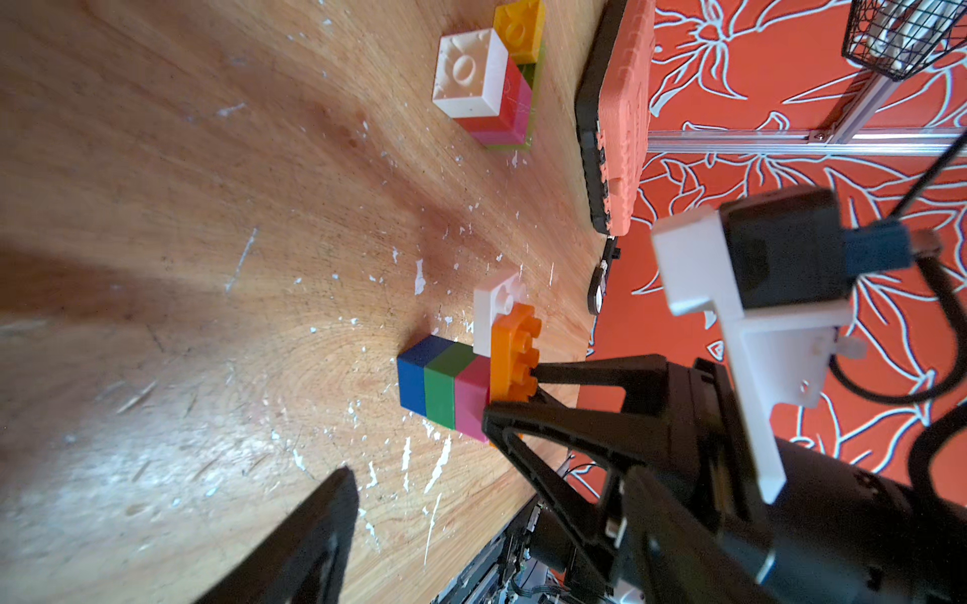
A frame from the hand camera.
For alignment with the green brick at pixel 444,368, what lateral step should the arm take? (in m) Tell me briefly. 0.024 metres left.
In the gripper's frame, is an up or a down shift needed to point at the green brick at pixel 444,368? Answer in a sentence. Shift down.
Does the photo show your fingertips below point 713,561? No.
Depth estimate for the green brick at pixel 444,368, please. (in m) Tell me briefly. Depth: 0.185 metres.
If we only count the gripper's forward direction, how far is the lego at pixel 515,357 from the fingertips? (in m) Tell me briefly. Approx. 0.071 metres.
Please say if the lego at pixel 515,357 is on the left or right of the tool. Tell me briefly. Right, that's it.
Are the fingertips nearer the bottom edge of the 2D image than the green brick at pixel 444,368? Yes.
